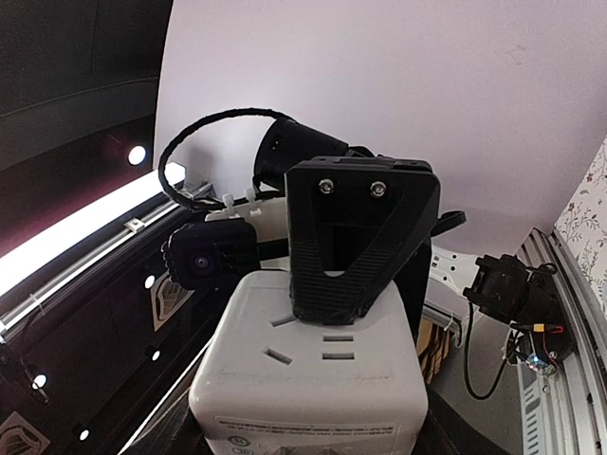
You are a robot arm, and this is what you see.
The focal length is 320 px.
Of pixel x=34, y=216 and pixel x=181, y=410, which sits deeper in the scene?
pixel x=34, y=216
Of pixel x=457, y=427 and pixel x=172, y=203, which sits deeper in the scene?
pixel x=172, y=203
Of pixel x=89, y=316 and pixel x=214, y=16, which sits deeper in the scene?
pixel x=89, y=316
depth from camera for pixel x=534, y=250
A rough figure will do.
20 in
